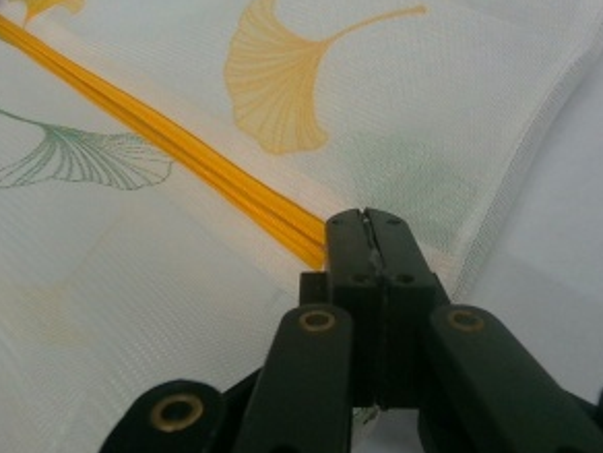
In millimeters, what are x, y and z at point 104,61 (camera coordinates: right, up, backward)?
(-74, 62, -172)

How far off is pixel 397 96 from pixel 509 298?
0.185 feet

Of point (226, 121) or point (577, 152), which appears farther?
point (226, 121)

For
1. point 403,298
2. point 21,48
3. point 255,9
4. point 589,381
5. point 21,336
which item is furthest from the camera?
point 21,48

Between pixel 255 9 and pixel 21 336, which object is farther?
pixel 255 9

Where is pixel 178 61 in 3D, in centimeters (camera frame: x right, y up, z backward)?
(-4.2, 5.7, -15.5)

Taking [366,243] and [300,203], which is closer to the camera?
[366,243]

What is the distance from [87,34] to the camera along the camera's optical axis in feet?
0.597

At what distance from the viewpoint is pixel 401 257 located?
3.04 inches

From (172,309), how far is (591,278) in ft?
0.321

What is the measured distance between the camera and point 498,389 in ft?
0.168

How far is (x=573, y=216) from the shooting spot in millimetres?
105

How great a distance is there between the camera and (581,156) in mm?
108

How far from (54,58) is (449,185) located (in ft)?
0.539

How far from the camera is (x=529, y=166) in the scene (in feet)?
0.346

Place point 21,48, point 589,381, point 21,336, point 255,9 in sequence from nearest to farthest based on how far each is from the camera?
point 589,381 < point 21,336 < point 255,9 < point 21,48

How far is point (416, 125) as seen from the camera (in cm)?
10.3

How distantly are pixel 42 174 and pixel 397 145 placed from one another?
0.382ft

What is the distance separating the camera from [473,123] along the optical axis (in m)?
0.098

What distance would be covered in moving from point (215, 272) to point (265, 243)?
14mm

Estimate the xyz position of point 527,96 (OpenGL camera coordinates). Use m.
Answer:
(0.058, 0.033, -0.112)

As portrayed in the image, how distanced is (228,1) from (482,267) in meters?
0.130

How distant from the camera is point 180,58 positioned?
15.5 centimetres
